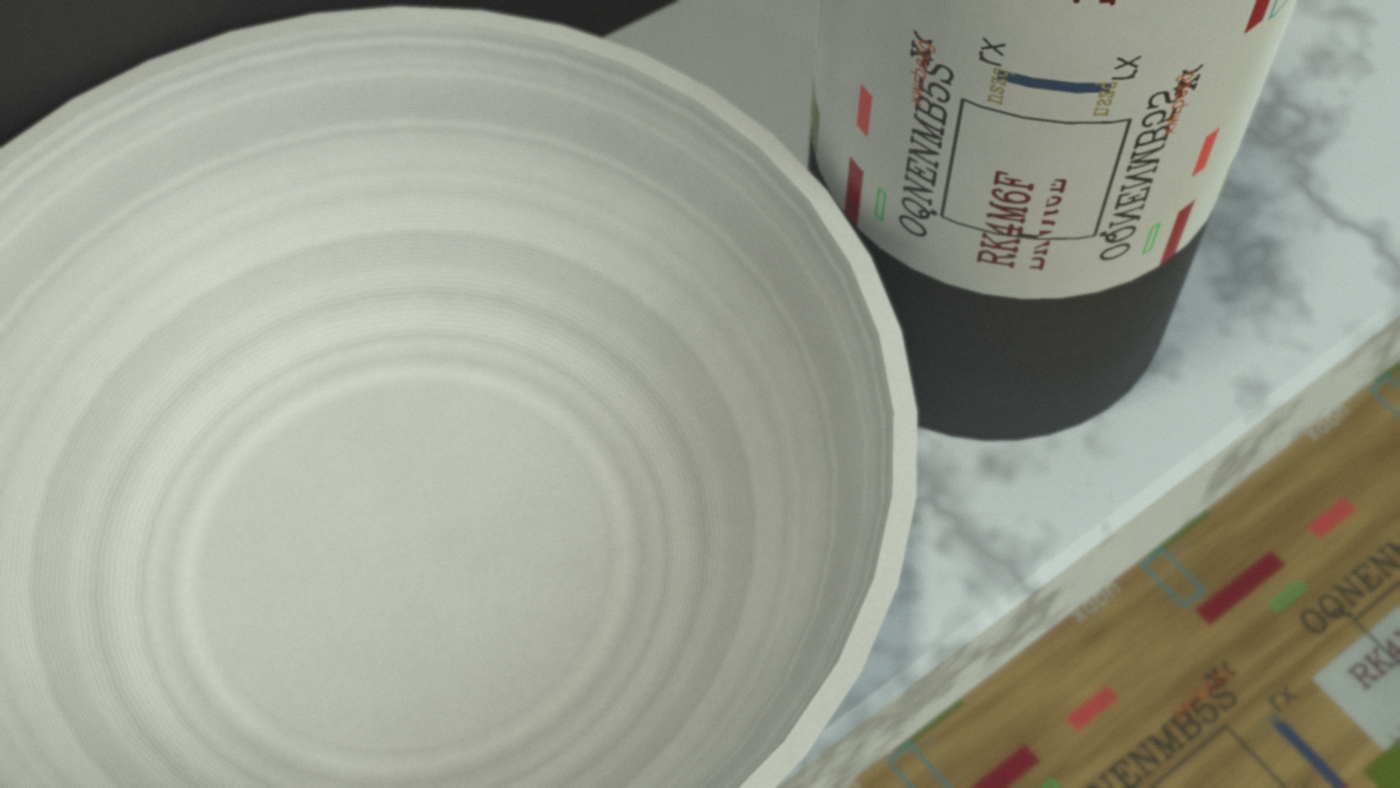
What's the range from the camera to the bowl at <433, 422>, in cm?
28.2 cm
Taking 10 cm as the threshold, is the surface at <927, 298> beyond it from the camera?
Yes
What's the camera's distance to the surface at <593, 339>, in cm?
28.3 cm
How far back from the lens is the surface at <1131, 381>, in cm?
28.5 cm
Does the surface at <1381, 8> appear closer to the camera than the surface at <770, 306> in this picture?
No
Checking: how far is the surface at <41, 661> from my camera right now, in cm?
25.0 cm
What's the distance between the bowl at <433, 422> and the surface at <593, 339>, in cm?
2.8 cm
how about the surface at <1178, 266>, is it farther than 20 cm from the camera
Yes
